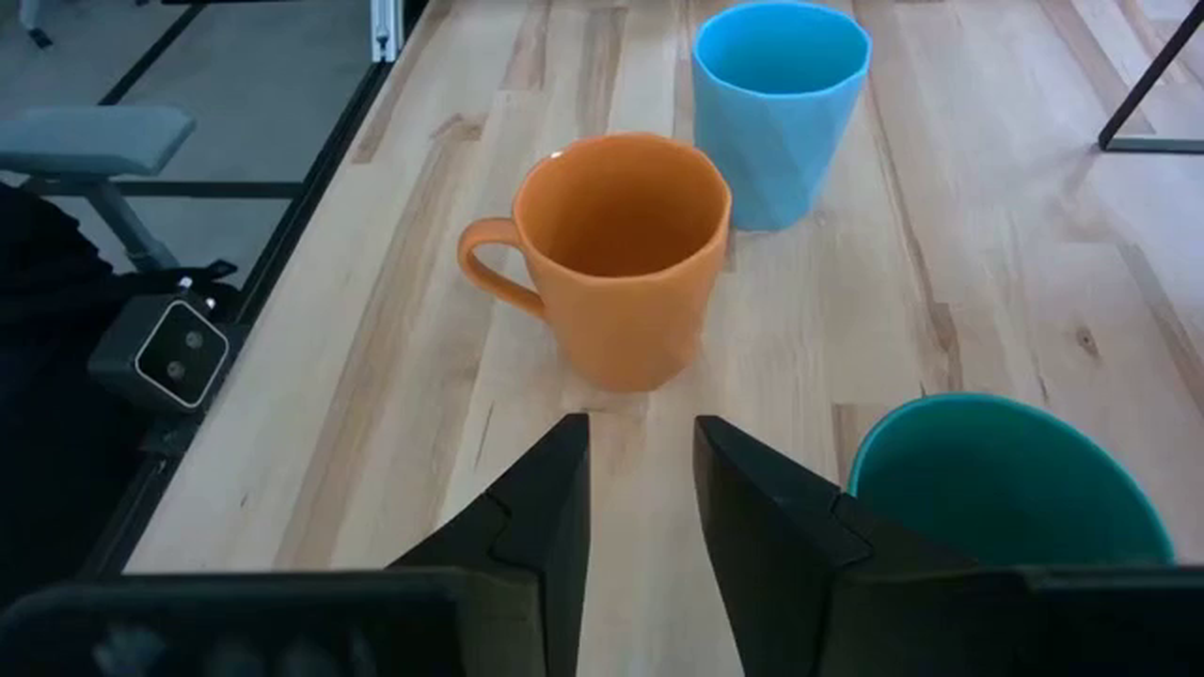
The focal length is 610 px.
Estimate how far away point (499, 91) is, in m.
0.461
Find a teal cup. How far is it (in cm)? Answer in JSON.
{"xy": [975, 469], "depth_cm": 19.4}
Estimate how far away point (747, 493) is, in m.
0.081
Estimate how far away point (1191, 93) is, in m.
0.395
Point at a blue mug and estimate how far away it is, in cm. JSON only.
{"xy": [779, 49], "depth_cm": 33.2}
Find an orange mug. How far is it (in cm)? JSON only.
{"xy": [616, 228], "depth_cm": 29.4}
